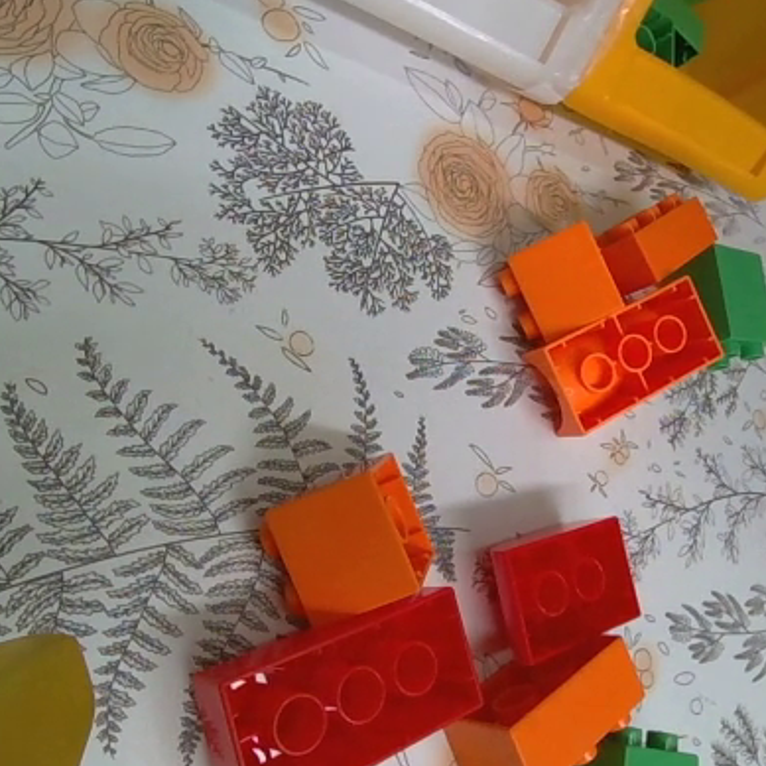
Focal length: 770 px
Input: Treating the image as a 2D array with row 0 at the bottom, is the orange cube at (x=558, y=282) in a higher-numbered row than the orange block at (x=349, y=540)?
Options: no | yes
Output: yes
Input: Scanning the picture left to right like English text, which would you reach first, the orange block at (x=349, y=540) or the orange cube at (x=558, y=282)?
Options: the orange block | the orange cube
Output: the orange block
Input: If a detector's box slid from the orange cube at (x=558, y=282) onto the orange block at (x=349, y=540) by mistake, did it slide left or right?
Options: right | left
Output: left
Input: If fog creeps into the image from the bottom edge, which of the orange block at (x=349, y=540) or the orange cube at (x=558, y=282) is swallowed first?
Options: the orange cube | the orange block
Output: the orange block
